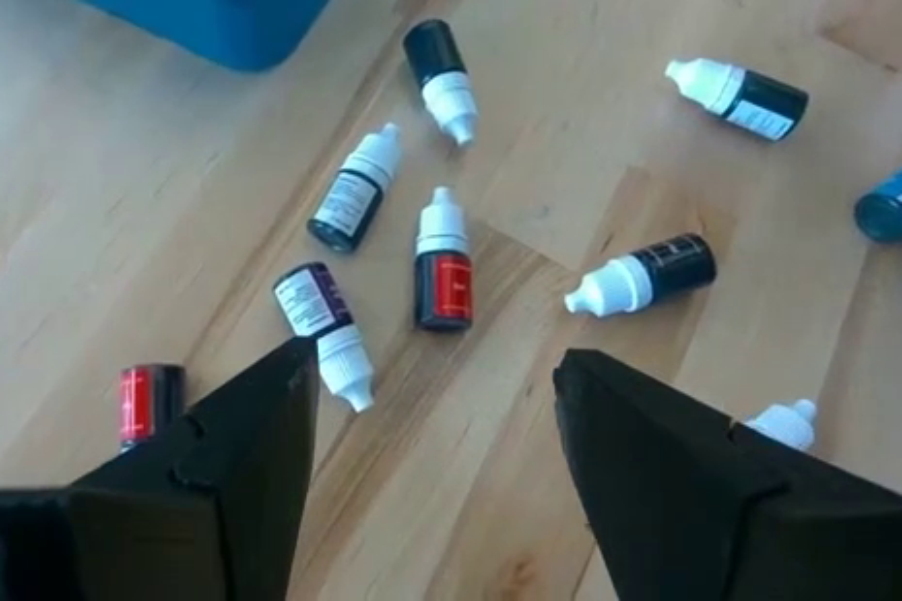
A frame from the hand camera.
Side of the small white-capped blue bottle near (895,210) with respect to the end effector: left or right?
Right.
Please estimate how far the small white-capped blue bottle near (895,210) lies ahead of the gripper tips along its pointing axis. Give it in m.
0.11 m.
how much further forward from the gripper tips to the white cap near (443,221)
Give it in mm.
107 mm.
